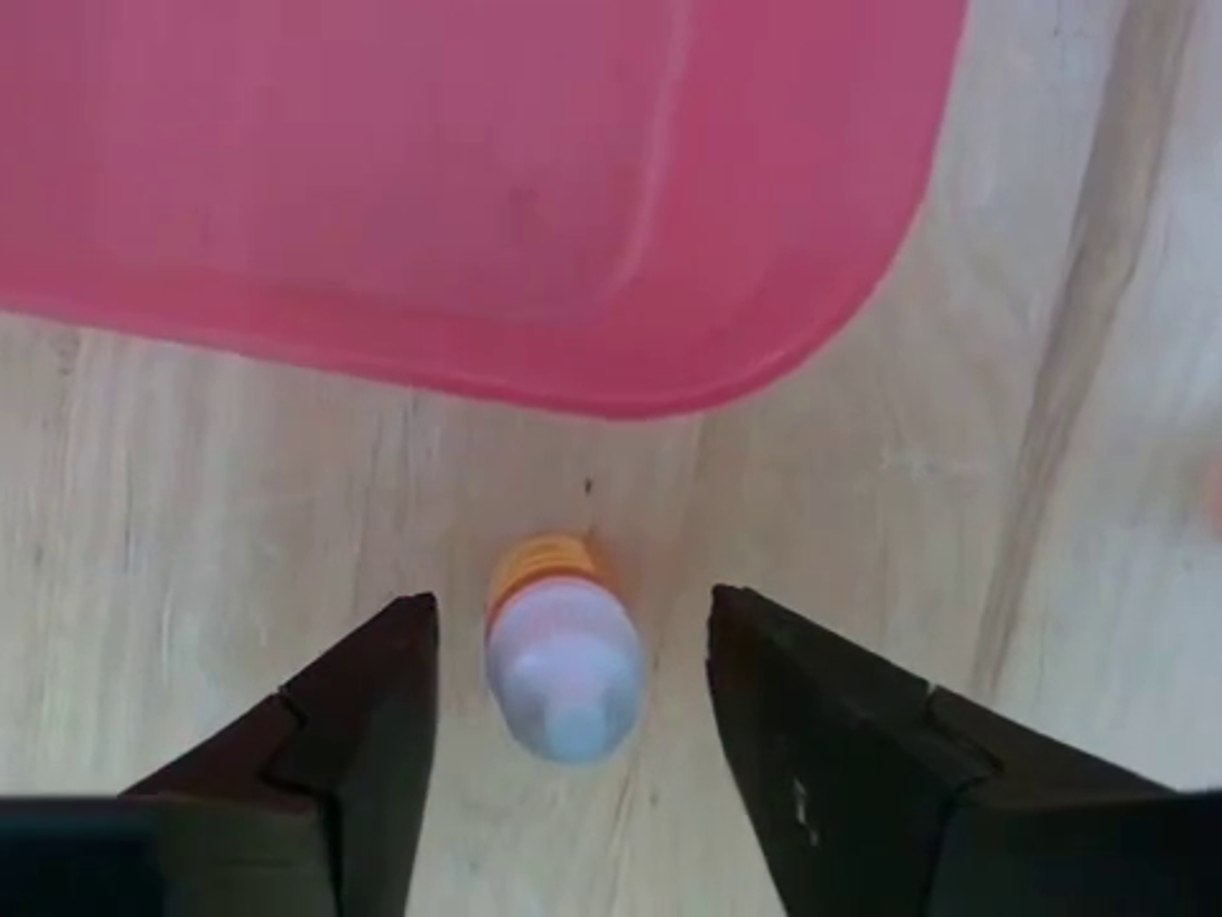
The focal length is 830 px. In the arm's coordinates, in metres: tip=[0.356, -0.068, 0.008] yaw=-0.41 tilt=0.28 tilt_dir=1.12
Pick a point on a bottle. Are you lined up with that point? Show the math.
Bottle: at (566, 661)
Where the gripper would land: (566, 609)
Offset right in the picture ~ -0.002 m
Offset up in the picture ~ -0.001 m
Picture right, in the arm's axes = (cos(yaw), sin(yaw)) = (cos(-0.41), sin(-0.41)) = (0.917, -0.399)
Picture up, in the arm's axes = (-sin(yaw), cos(yaw)) = (0.399, 0.917)
Move = offset right * picture right + offset up * picture up = -0.002 * (0.917, -0.399) + (-0.001) * (0.399, 0.917) = (-0.002, 0.000) m
Target = tip + move = (0.356, -0.068) + (-0.002, 0.000) = (0.354, -0.068) m
Distance to move = sqrt((-0.002)**2 + 0.000**2) = 0.002 m
Lined up (within 0.02 m)? 0.002 < 0.02, so yes
